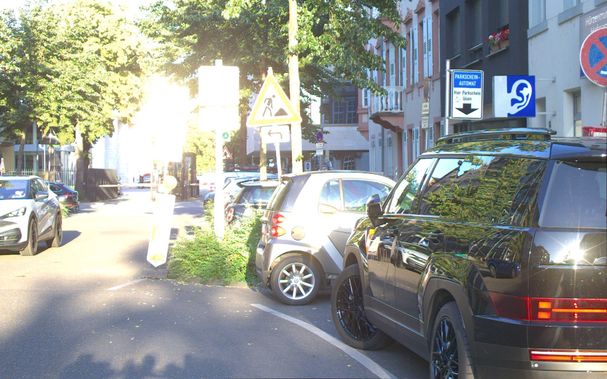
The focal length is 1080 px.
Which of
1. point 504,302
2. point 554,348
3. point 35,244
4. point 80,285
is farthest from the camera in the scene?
point 35,244

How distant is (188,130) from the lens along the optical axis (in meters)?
16.7

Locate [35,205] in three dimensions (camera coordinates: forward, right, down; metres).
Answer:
(20.80, -5.11, 0.37)

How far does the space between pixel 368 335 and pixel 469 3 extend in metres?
21.0

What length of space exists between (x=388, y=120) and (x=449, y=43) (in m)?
8.27

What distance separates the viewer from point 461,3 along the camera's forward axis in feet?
98.0

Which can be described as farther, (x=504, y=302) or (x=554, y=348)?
(x=504, y=302)

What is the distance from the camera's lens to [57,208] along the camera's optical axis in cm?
2216

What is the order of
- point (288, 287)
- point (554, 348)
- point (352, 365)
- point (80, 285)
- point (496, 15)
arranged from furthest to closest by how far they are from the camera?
point (496, 15) → point (80, 285) → point (288, 287) → point (352, 365) → point (554, 348)

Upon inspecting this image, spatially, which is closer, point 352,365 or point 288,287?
point 352,365

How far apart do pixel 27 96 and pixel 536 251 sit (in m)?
38.9

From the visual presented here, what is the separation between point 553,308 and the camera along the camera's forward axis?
5.36 metres

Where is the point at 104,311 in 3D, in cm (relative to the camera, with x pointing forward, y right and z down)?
(1197, -217, 139)

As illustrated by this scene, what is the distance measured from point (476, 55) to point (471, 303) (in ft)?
74.5

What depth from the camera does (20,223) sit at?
20.4m

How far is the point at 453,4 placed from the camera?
101ft

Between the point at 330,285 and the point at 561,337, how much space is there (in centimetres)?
686

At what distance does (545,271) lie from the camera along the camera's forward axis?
17.6 ft

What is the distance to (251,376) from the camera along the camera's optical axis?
8.07 meters

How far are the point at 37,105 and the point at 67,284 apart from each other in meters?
27.7

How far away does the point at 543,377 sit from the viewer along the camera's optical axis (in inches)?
215

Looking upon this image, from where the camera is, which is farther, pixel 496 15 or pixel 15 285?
pixel 496 15

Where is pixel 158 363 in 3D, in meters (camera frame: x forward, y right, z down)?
(8.67, -1.15, 1.41)
